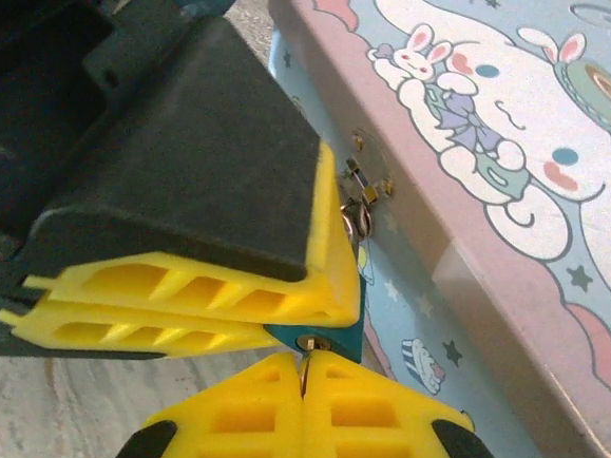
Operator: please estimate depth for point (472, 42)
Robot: about 127 millimetres
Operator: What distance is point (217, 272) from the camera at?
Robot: about 63 millimetres
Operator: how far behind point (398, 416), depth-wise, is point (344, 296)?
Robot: about 22 millimetres
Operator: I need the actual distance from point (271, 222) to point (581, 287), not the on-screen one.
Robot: about 67 millimetres
